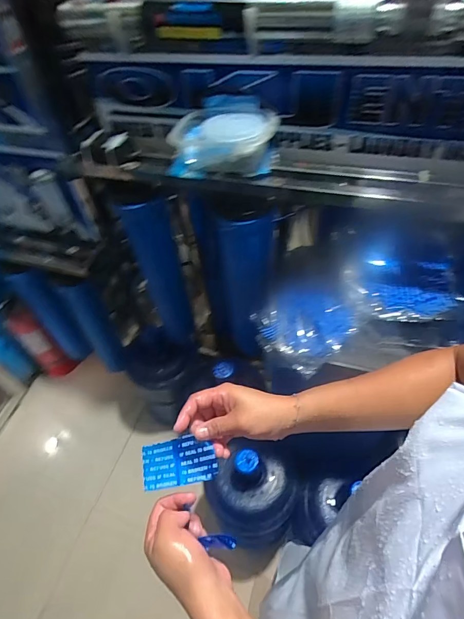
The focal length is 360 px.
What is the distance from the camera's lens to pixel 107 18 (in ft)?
2.025

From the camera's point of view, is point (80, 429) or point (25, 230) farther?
point (80, 429)

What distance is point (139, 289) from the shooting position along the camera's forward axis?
1587 mm

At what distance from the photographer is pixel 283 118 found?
665 mm

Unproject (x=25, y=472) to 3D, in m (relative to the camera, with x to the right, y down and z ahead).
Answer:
(-0.794, 0.629, 1.375)

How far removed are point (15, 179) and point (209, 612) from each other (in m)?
1.083

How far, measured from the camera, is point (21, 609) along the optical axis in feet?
3.573

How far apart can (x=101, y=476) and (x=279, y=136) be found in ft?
4.407

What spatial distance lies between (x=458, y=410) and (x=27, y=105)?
1026 millimetres

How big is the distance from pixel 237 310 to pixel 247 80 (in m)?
0.876

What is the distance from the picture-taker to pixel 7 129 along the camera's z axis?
84.7cm

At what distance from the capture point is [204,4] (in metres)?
0.569

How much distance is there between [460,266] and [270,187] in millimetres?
386

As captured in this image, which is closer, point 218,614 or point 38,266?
point 218,614

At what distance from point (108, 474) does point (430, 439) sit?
1378 mm

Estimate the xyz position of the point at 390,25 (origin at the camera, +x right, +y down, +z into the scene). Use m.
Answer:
(0.231, -0.413, 0.544)

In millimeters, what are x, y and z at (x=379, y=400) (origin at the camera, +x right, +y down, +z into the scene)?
(172, 106, 425)

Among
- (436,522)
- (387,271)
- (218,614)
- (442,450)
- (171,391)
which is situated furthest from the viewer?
(171,391)

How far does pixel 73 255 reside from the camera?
1068 millimetres

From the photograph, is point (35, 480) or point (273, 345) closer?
point (273, 345)

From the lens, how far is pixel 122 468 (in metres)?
1.382

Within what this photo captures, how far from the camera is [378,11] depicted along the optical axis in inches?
21.14

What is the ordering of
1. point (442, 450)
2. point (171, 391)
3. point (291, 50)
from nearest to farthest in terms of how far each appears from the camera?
point (442, 450)
point (291, 50)
point (171, 391)
